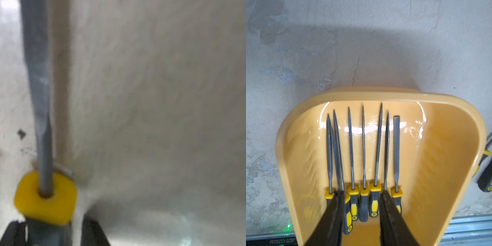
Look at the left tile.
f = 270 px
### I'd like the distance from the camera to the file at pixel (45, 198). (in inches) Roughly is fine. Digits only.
3

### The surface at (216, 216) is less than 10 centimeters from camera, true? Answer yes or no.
yes

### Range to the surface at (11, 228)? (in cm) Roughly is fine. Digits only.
9

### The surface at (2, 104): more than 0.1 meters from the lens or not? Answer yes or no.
no

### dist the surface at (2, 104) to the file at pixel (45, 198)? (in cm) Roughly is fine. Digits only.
3

